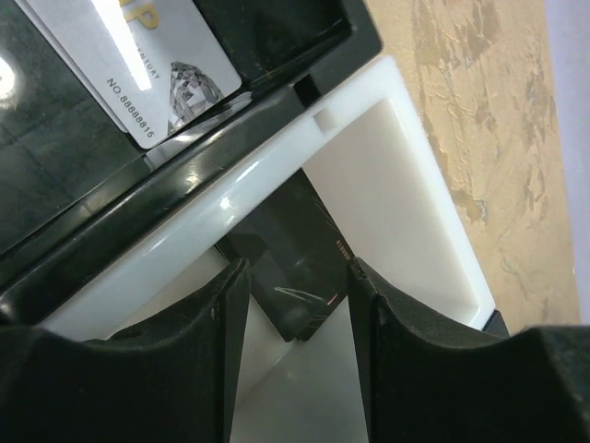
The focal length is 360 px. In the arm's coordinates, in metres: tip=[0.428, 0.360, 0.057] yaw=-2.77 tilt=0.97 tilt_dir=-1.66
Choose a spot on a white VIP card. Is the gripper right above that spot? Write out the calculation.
White VIP card: at (157, 83)
Spot straight below the gripper: (264, 255)
Offset right in the image ≈ -0.048 m
Offset up in the image ≈ 0.072 m
Image right, in the arm's axes = (cos(yaw), sin(yaw)) = (cos(-2.77), sin(-2.77)) = (-0.932, -0.363)
Image up, in the arm's axes = (-sin(yaw), cos(yaw)) = (0.363, -0.932)
Move = offset right · image right + offset up · image up = -0.048 · (-0.932, -0.363) + 0.072 · (0.363, -0.932) = (0.071, -0.050) m
Target = tip + move = (0.428, 0.360) + (0.071, -0.050) = (0.499, 0.310) m
Distance to move = √(0.071² + (-0.050)²) = 0.087 m
Lined up (within 0.02 m)? 0.087 ≥ 0.02, so no
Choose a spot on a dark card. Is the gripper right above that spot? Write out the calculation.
Dark card: at (300, 278)
Spot straight below the gripper: (264, 255)
Offset right in the image ≈ 0.021 m
Offset up in the image ≈ -0.013 m
Image right, in the arm's axes = (cos(yaw), sin(yaw)) = (cos(-2.77), sin(-2.77)) = (-0.932, -0.363)
Image up, in the arm's axes = (-sin(yaw), cos(yaw)) = (0.363, -0.932)
Move = offset right · image right + offset up · image up = 0.021 · (-0.932, -0.363) + (-0.013) · (0.363, -0.932) = (-0.024, 0.004) m
Target = tip + move = (0.428, 0.360) + (-0.024, 0.004) = (0.404, 0.364) m
Distance to move = √((-0.024)² + 0.004²) = 0.024 m
Lined up (within 0.02 m)? 0.024 ≥ 0.02, so no
